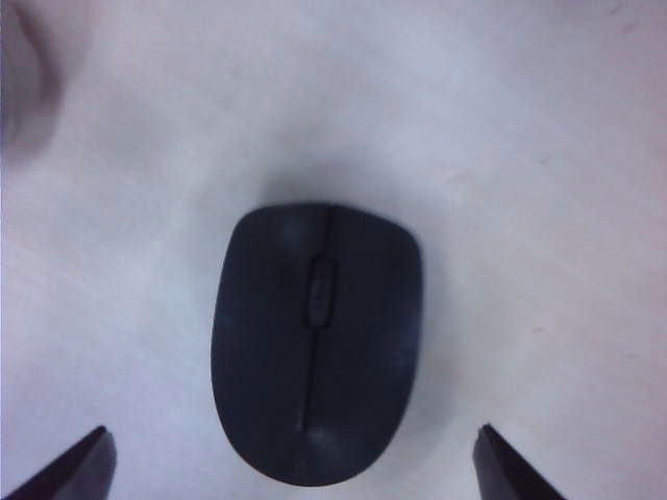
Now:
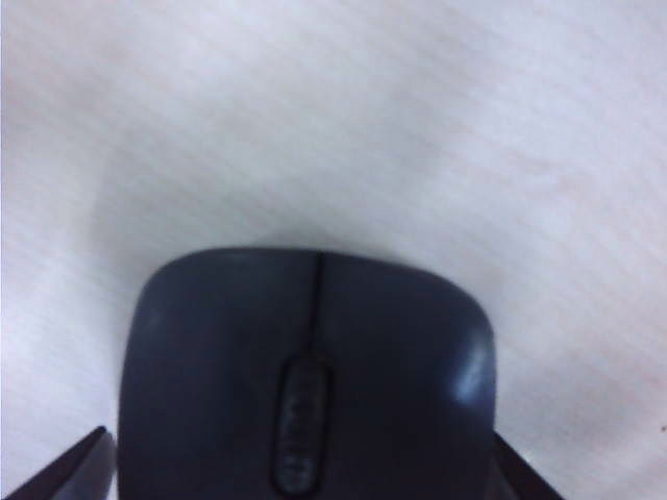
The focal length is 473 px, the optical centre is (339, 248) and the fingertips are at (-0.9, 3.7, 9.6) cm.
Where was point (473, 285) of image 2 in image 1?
[414, 232]
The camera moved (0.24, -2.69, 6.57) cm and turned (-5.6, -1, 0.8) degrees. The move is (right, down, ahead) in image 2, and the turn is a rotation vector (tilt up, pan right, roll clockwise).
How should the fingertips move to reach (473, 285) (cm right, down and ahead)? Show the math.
In image 1: (414, 232)
Lens distortion: small
With the camera's turn undone = (414, 232) rotated by (5.6, 1, -0.8) degrees = (423, 184)
Shift in y = 184 - 285 = -101 px
Pixels from centre = 184 - 248 = -64 px
Depth = (focal length × move down - pixels from centre × move ahead) / shift = (473 × (-2.69) - (-64) × 6.57) / (-101) = (-1272.37 - (-420.48)) / (-101) = -851.89 / (-101) = 8.4 cm
Right of the camera = (x - centre x) × depth / focal length = (473 - 339) × 8.4 / 473 = 2.4 cm
Down from the camera = (y - centre y) × depth / focal length = (285 - 248) × 8.4 / 473 = 0.7 cm
Offset = (right, down, depth) - fingertips = (2.4, 0.7, 8.4) - (-0.9, 3.7, 9.6) = (3.3, -3.0, -1.2) cm
Would the fingertips close on that exact spot? no
